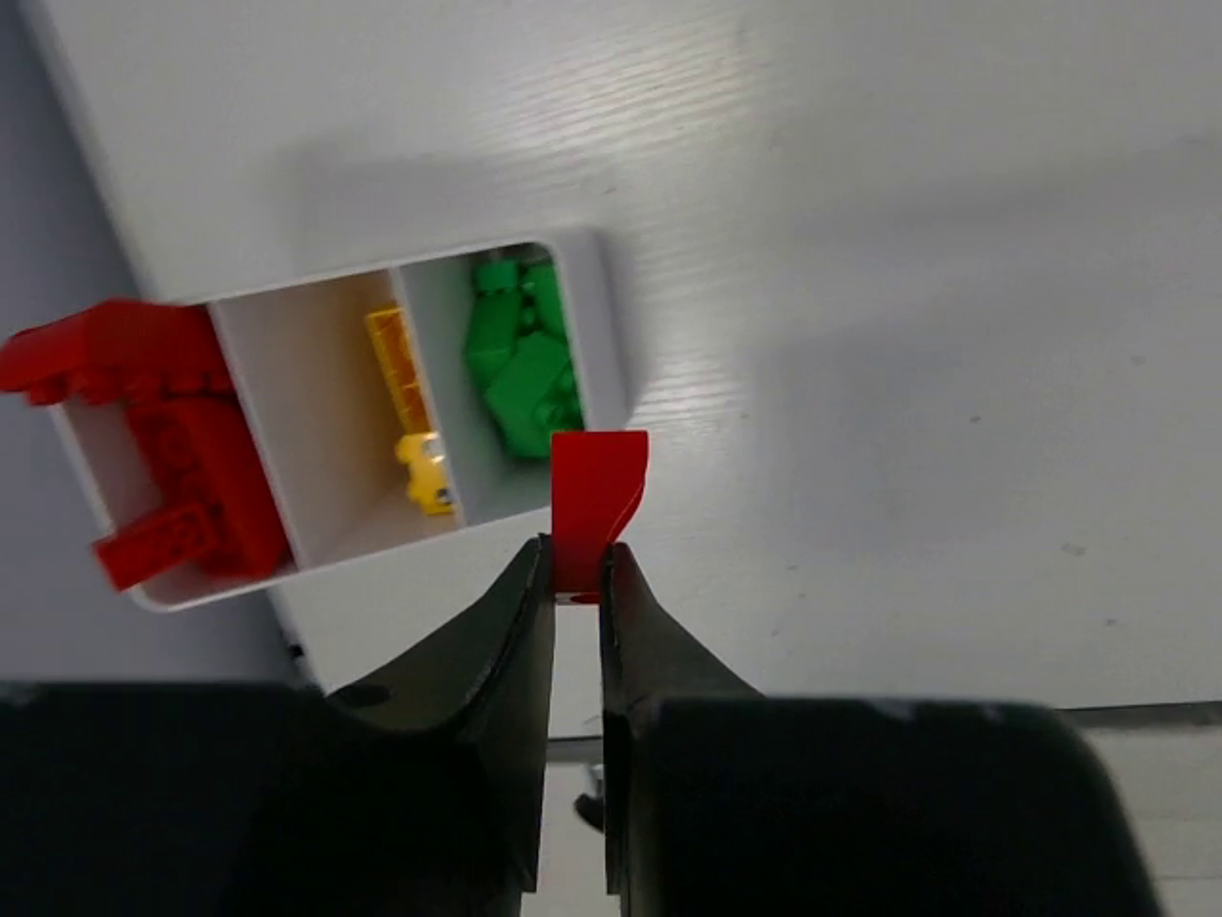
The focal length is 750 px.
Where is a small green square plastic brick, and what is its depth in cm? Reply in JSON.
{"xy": [489, 344], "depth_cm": 27.4}
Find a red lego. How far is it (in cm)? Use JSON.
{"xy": [125, 348], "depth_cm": 20.0}
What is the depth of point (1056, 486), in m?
0.310
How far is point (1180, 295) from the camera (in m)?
0.276
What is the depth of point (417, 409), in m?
0.303
